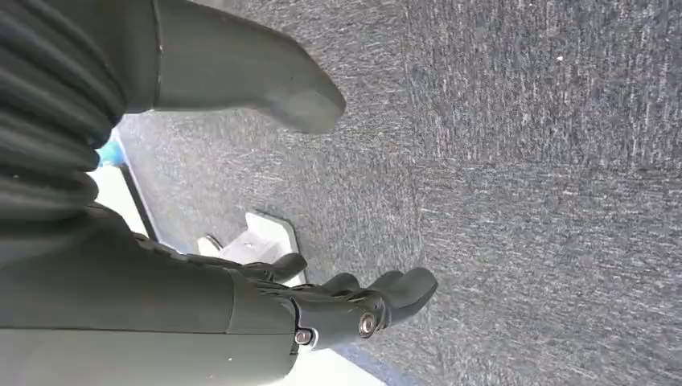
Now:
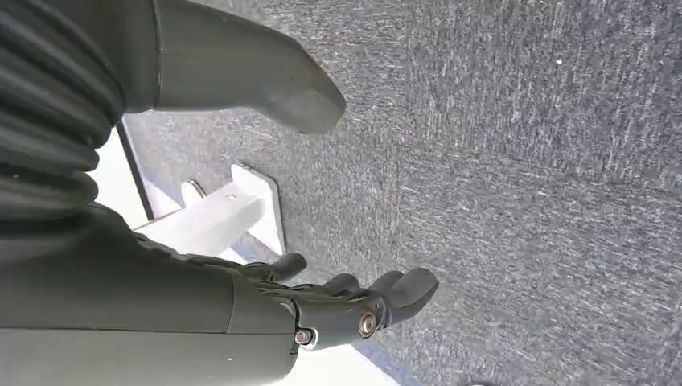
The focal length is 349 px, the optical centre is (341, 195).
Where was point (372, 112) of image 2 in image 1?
[379, 139]
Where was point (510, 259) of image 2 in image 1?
[547, 267]
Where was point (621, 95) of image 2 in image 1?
[632, 79]
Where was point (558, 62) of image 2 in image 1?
[559, 58]
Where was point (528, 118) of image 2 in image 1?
[539, 118]
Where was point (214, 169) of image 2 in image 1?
[228, 220]
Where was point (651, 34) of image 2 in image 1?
[649, 16]
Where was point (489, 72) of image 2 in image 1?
[490, 81]
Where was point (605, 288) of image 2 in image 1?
[660, 284]
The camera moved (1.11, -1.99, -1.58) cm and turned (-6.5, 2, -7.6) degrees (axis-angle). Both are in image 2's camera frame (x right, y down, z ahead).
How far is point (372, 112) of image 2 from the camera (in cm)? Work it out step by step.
Same point in image 1: (379, 139)
Lens distortion: small
With the camera's turn undone = (379, 139) rotated by (6.5, -2, 7.6) degrees = (377, 103)
Shift in y = 103 - 112 = -9 px, too small to triangulate
Estimated depth ~ 90.4 cm
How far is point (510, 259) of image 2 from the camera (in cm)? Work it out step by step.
Same point in image 1: (547, 267)
Lens distortion: small
With the camera's turn undone = (547, 267) rotated by (6.5, -2, 7.6) degrees = (519, 250)
Shift in x = 519 - 510 = 9 px, too small to triangulate
Estimated depth ~ 75.7 cm
